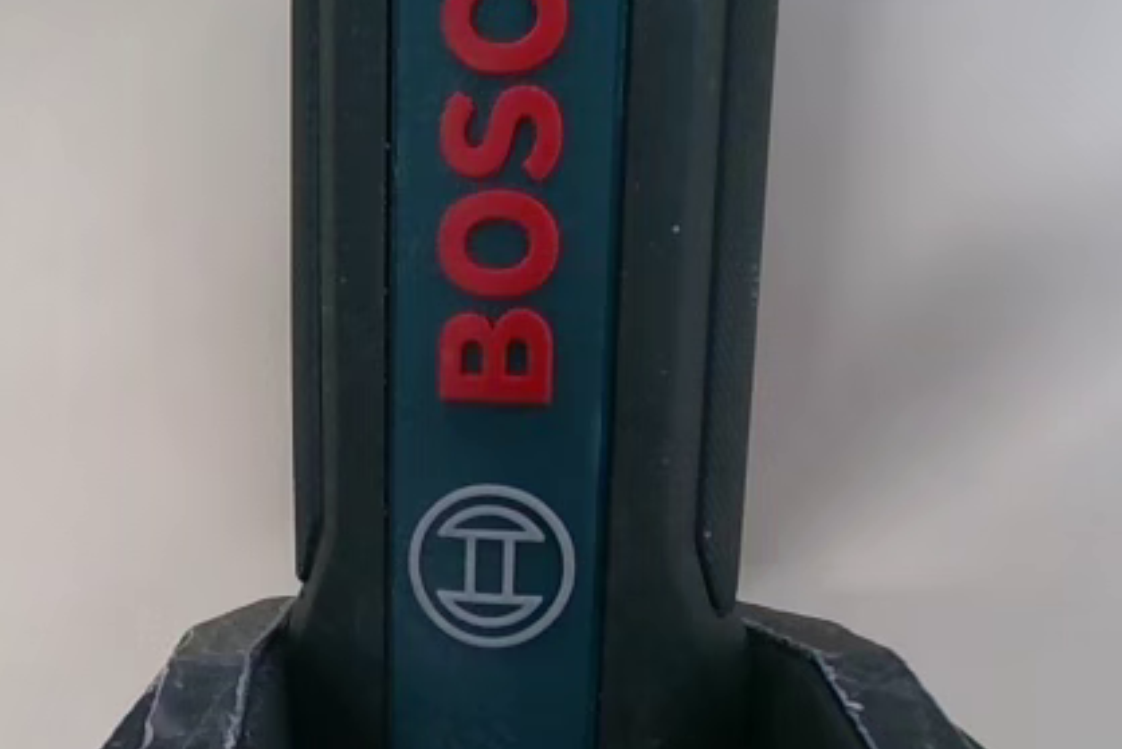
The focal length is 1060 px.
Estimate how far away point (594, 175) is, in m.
0.067
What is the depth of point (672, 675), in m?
0.076
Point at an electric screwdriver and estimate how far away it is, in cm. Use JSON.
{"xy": [532, 63], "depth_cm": 6.6}
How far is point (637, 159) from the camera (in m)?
0.067
